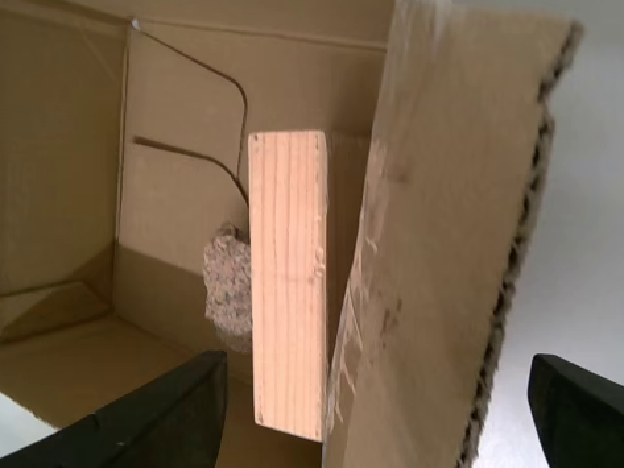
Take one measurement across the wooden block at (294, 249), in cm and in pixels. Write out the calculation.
True size ~ 12.4 cm
Endpoints: (270, 427), (310, 132)
Size in pixels = sqrt((310 - 270)**2 + (427 - 132)**2) = 298 px
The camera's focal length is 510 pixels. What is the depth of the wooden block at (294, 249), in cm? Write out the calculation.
Distance from the camera = focal length * true size / size in pixels = 510 * 12.4 / 298 = 21.2 cm
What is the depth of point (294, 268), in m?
0.20
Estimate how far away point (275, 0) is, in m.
0.19
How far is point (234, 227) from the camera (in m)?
0.27
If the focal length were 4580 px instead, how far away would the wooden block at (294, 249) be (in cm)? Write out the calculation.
Distance from the camera = focal length * true size / size in pixels = 4580 * 12.4 / 298 = 190.6 cm
